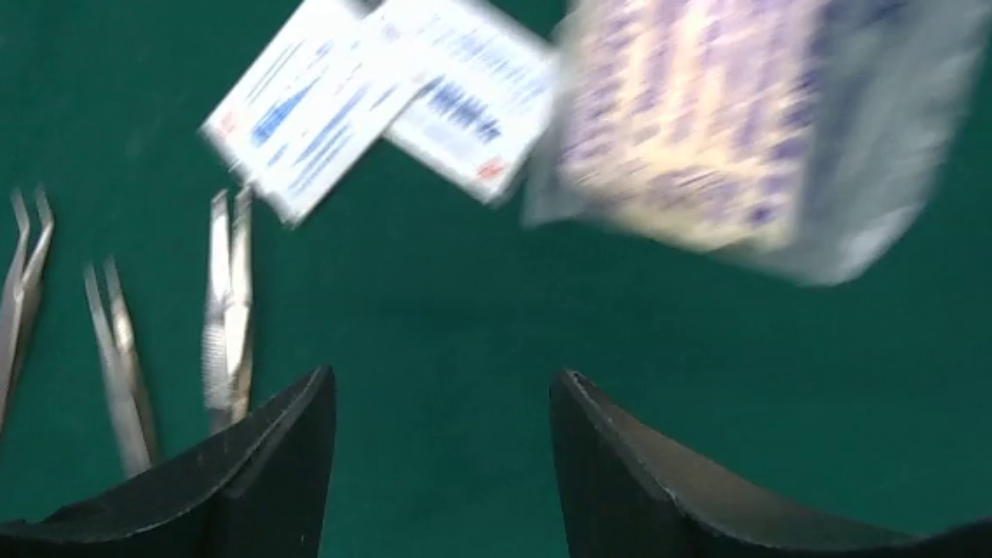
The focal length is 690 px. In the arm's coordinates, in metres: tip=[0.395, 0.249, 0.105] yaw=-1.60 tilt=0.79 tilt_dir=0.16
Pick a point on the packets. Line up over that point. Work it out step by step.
Packets: pixel (384, 84)
Going straight down, the gripper lands at: (491, 331)
Error right in the image ≈ -0.034 m
Error up in the image ≈ 0.081 m
Image right, in the arm's axes = (cos(yaw), sin(yaw)) = (cos(-1.60), sin(-1.60)) = (-0.029, -1.000)
Image up, in the arm's axes = (-sin(yaw), cos(yaw)) = (1.000, -0.029)
Move = error right × image right + error up × image up = -0.034 × (-0.029, -1.000) + 0.081 × (1.000, -0.029) = (0.082, 0.032) m
Goal = tip + move = (0.395, 0.249) + (0.082, 0.032) = (0.477, 0.281) m
Length of the move = √(0.082² + 0.032²) = 0.088 m
Lined up before the move (within 0.02 m)? 0.088 ≥ 0.02, so no
